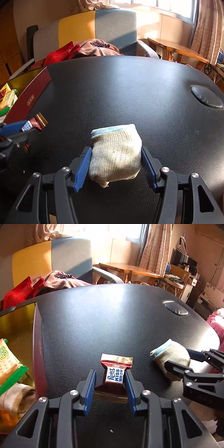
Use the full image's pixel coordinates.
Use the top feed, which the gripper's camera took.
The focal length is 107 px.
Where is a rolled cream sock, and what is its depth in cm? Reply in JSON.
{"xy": [115, 154], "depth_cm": 10.3}
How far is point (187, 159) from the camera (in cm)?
13.8
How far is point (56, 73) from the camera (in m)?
0.34
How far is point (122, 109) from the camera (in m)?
0.21
